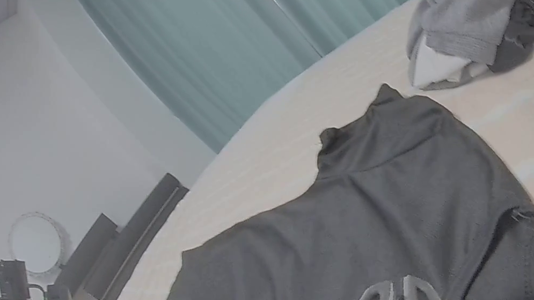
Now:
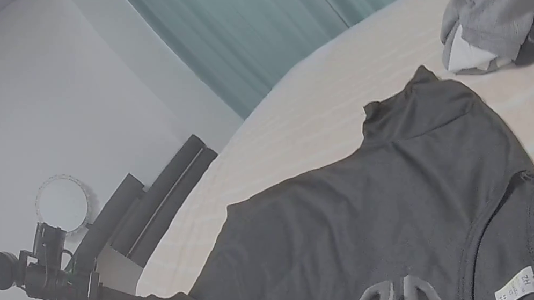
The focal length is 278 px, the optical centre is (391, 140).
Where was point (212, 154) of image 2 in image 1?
[184, 194]
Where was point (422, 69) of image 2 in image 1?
[385, 88]
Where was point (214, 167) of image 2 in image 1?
[180, 207]
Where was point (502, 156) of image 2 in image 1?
[483, 187]
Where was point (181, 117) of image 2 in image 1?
[156, 155]
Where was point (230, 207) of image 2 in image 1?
[184, 254]
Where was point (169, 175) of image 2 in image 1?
[143, 215]
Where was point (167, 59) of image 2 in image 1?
[141, 95]
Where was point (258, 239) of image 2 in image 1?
[204, 294]
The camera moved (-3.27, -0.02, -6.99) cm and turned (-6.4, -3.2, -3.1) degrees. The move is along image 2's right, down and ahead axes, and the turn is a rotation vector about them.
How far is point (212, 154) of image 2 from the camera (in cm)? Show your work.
Same point in image 1: (184, 194)
Lens distortion: too large to triangulate
Depth ≈ 225.7 cm
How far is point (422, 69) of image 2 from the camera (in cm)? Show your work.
Same point in image 1: (385, 88)
Lens distortion: small
Without the rotation = (385, 88) rotated by (6.4, 3.2, 3.1) degrees = (404, 55)
Shift in x = 404 − 422 = -18 px
Pixels from centre = 404 − 391 = 13 px
Depth = (focal length × move right − pixels from centre × move ahead) ÷ shift = (278 × (-3.27) − 13 × (-6.99)) ÷ (-18) = (-909.06 − (-90.87)) ÷ (-18) = -818.19 ÷ (-18) = 45.5 cm
